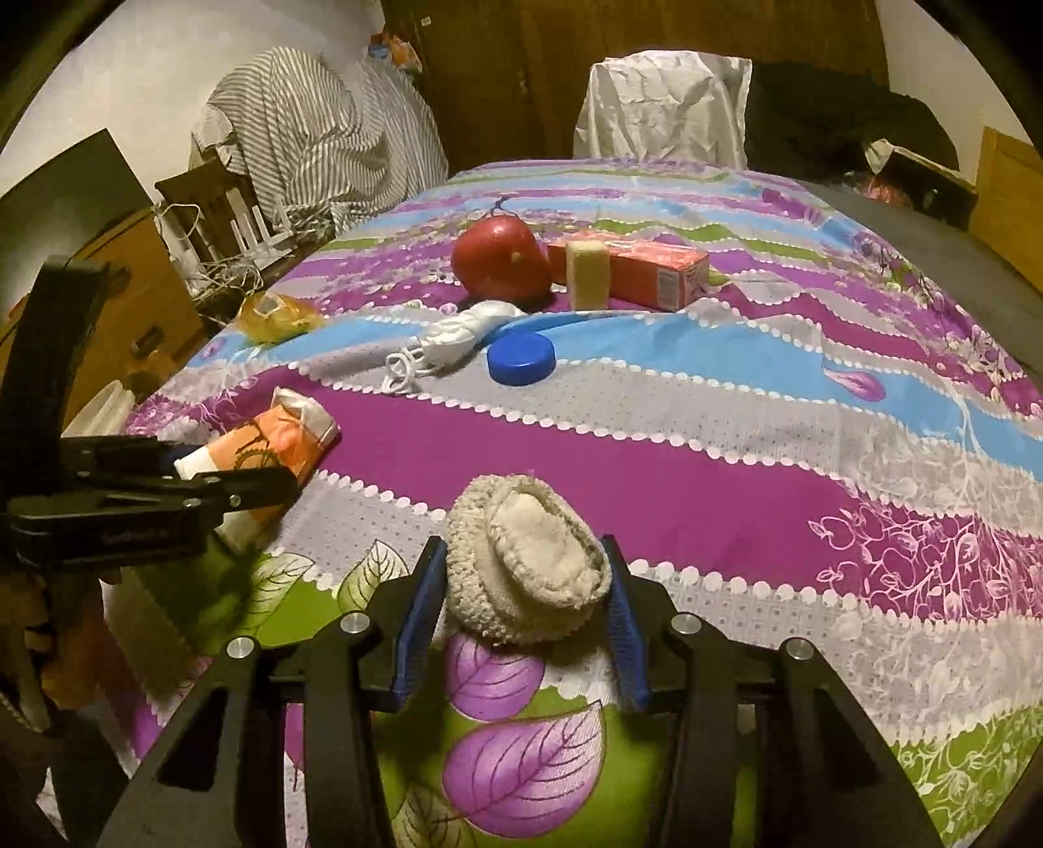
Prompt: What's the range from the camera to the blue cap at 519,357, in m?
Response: 0.214 m

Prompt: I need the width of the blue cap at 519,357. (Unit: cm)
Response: 3.7 cm

